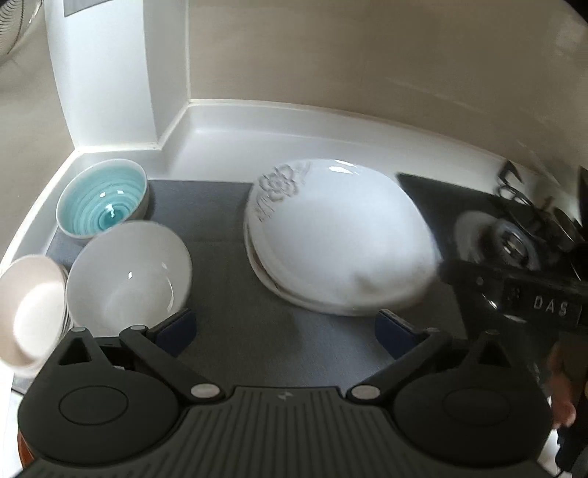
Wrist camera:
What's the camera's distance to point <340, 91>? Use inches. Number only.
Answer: 15.6
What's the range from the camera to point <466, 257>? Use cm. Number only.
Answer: 32.6
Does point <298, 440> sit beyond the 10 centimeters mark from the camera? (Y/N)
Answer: N
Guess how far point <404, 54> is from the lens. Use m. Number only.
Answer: 0.334
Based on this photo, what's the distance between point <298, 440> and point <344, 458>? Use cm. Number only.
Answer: 1.0
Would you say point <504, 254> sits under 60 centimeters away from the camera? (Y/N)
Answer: Y
